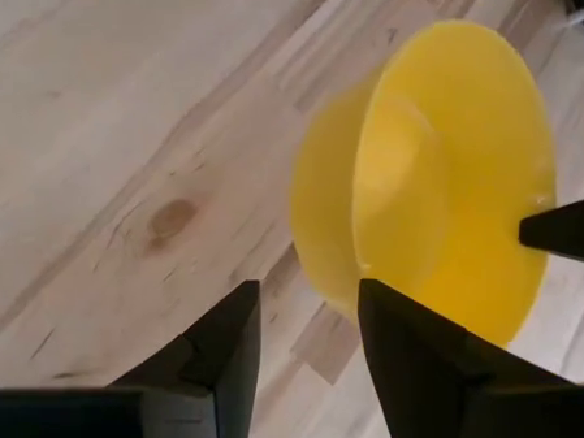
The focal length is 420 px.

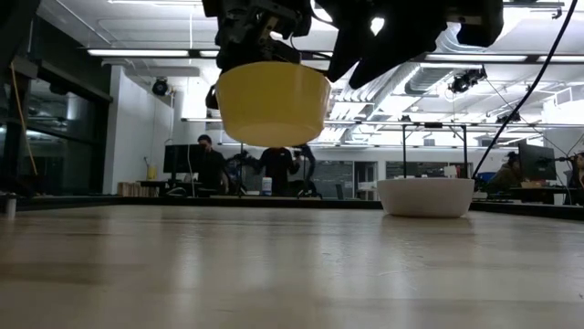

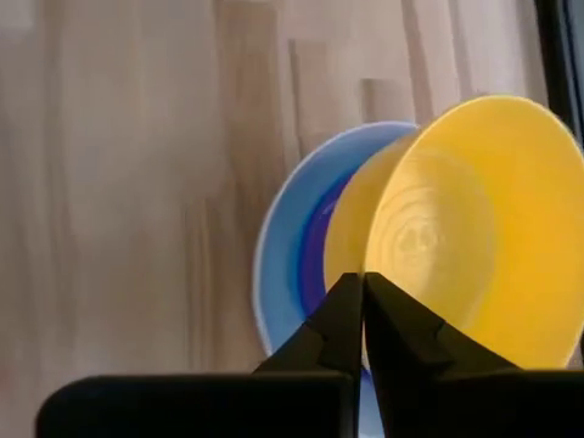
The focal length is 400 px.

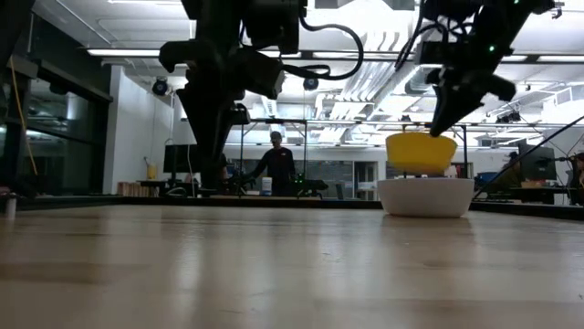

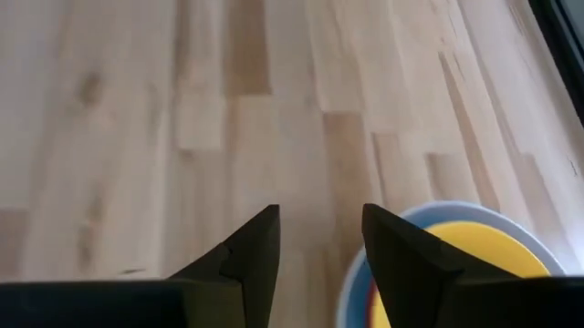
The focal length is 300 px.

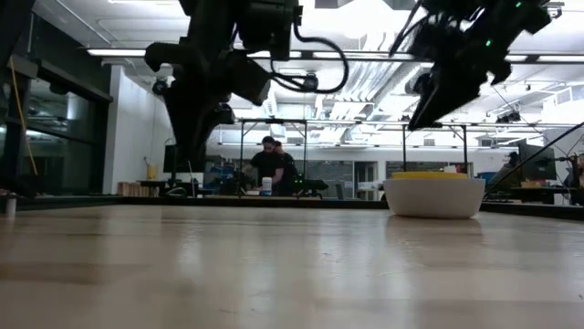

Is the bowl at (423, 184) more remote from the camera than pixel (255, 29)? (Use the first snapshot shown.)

no

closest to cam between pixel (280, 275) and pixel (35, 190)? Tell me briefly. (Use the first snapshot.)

Depth-wise, of pixel (280, 275) and pixel (35, 190), the nearer is pixel (35, 190).

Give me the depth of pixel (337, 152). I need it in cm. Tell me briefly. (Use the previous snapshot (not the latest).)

Looking through the camera, pixel (337, 152) is about 26.4 cm away.

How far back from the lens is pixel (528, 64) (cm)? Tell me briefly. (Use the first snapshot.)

The range from the camera to pixel (528, 64) is 41.0 cm.

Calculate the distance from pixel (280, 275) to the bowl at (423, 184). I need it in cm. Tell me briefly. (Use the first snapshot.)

A straight line from pixel (280, 275) to the bowl at (423, 184) would be 11.2 cm long.

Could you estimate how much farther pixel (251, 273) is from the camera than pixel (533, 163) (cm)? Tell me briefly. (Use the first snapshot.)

The depth gap between pixel (533, 163) and the farther pixel (251, 273) is 7.3 cm.

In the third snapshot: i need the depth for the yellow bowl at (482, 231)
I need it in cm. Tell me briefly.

The range from the camera to the yellow bowl at (482, 231) is 16.6 cm.

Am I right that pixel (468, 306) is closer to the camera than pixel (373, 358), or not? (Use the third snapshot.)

no

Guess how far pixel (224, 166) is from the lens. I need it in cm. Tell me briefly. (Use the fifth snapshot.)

In camera coordinates, pixel (224, 166) has a depth of 24.6 cm.

